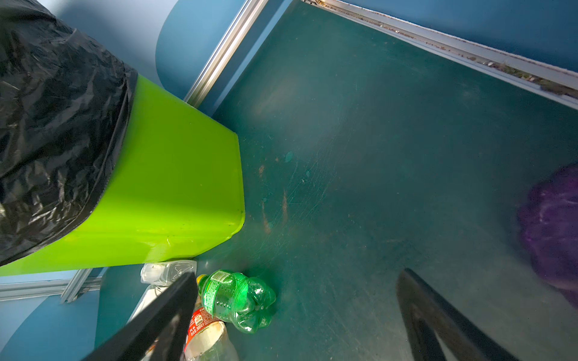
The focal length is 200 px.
1. In this gripper-camera shot, is the bin near (169, 209) positioned more than 0.5 metres from the fingertips, measured point to point? True or false?
False
2. Looking at this image, if the gripper moves 0.04 metres forward, will the fingertips stop short of the crushed green bottle near (237, 297)? True or false?
True
3. Which horizontal direction in the frame should the gripper slide to get away from the crushed green bottle near (237, 297)?
Right
4. For reaching the bin near (169, 209), does the crushed green bottle near (237, 297) go up or down in the picture?
Up
